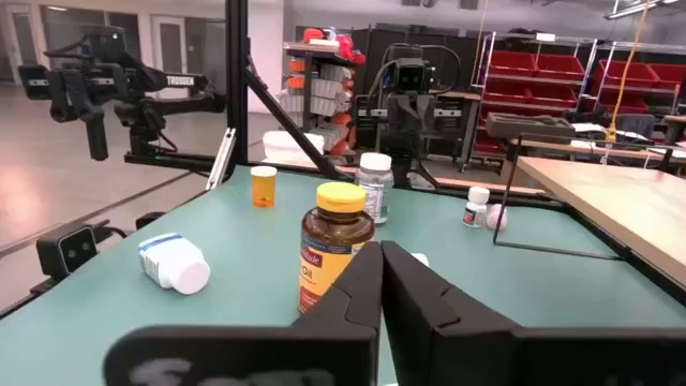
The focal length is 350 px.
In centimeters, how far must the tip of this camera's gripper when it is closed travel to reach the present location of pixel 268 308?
29.4

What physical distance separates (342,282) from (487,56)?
4.443m

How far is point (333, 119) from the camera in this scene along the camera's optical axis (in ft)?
10.584

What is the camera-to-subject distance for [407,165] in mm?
749

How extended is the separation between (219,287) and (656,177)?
565 millimetres

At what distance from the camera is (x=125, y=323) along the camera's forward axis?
0.330 m

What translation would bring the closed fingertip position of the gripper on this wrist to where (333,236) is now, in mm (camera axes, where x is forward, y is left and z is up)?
(204, 20, -19)

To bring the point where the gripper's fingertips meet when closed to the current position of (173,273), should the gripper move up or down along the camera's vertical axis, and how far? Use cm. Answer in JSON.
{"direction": "down", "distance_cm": 6.5}

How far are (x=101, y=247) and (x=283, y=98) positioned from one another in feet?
8.045

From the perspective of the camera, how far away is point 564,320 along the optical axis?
391 millimetres

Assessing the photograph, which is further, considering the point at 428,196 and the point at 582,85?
the point at 582,85

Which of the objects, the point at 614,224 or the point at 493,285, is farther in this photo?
the point at 493,285

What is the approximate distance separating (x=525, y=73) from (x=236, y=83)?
12.980ft

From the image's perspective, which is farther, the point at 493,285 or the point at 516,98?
the point at 516,98

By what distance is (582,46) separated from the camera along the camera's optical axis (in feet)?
12.645

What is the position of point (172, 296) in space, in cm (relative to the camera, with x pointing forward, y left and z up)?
(37.2, 18.6, -11.0)

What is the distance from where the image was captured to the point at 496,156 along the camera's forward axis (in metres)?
3.813

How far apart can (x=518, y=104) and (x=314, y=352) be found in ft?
14.164

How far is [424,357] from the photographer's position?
6.3 cm

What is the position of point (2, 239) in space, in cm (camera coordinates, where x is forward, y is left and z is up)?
(194.0, 192.8, -25.4)

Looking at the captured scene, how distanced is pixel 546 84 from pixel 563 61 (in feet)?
0.943

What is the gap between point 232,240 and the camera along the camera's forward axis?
498 millimetres

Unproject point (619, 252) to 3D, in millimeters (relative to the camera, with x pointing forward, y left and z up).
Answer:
(556, -445, -94)

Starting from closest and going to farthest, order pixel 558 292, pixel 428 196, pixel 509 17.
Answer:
1. pixel 558 292
2. pixel 428 196
3. pixel 509 17

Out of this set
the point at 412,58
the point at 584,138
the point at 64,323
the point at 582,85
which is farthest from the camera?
the point at 582,85

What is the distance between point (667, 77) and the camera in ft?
11.685

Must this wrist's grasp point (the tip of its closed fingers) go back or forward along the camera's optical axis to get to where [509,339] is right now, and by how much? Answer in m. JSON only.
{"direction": "back", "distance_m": 0.073}
